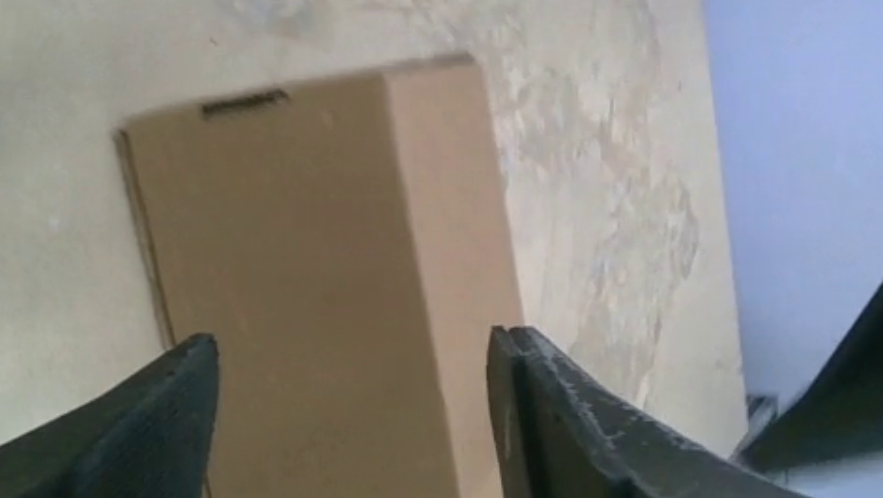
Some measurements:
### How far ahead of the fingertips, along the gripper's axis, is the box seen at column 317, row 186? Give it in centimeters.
Estimated 6.0 cm.

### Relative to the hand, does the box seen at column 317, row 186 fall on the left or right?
Going by the photo, left.

